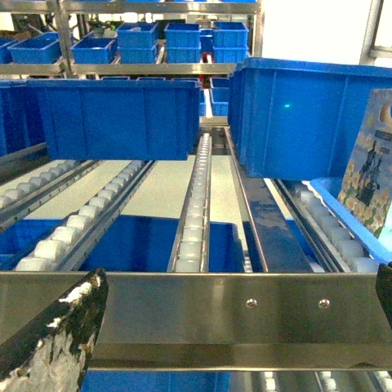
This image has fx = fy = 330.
**Question:** Going 0.1 metres along the direction the fingers point: short of the bag at column 391, row 167 still?
**Answer:** yep

**Question:** The bag at column 391, row 167, left of the hand or right of it?
**Answer:** right

